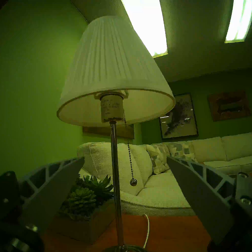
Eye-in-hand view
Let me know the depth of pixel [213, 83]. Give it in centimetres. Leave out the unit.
253.0
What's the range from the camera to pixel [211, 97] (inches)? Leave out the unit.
99.2
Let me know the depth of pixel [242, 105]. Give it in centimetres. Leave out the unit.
222.8
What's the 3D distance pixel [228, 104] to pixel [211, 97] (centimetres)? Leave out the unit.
39.3
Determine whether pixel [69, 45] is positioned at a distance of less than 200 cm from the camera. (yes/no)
yes
